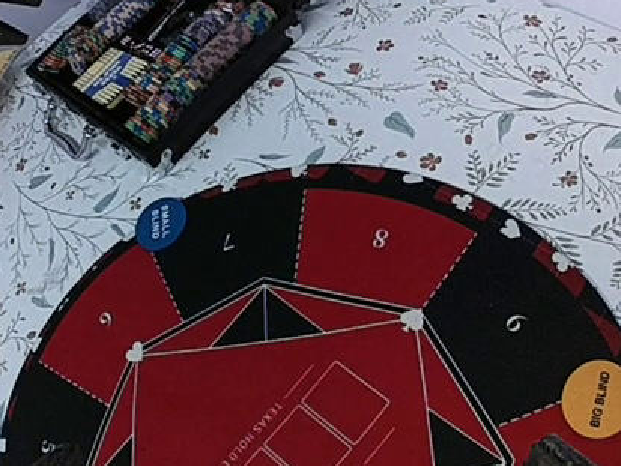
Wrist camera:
does the point at (60,101) sit closer to the lens than the point at (173,130) does
no
Along the viewing direction, how far away is the point at (271,319)? Reply in plain English.
In this image, the depth of the point at (271,319) is roughly 35.3 cm.
what depth is the point at (436,281) at
Reply in plain English.
The point at (436,281) is at a depth of 33.6 cm.
Quick one: depth of the point at (14,373)? Reply in plain English.
Along the camera's viewing axis, the point at (14,373) is 38.5 cm out.
